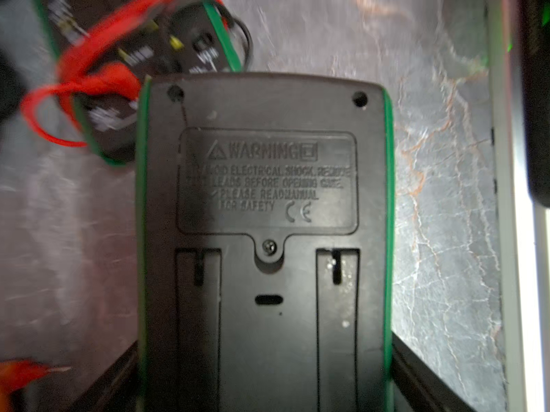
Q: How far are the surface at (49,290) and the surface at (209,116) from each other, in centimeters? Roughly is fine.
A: 15 centimeters.
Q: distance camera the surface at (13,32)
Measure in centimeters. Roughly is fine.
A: 14 centimeters.
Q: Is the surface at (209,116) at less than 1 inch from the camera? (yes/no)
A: No.
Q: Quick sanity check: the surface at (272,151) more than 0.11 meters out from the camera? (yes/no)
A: No.
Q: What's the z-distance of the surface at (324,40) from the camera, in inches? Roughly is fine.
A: 6 inches.
